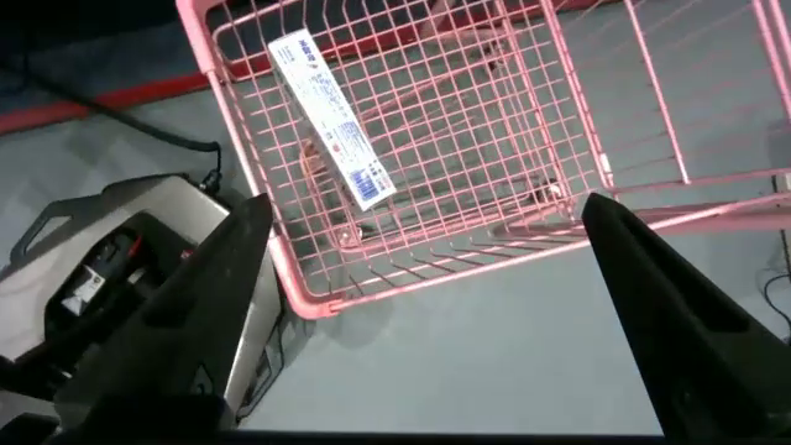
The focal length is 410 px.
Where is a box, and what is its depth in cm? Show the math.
Location: (331, 119)
Edge pixels: (284, 36), (378, 203)
Apparent size = √((378 - 284)² + (203 - 36)²) = 192 px
Real size ≈ 19.7 cm
Depth = focal length · real size / apparent size = 410 · 19.7 / 192 = 42.1 cm
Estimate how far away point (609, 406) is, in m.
1.129
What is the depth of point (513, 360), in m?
1.098
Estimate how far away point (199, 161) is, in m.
1.018
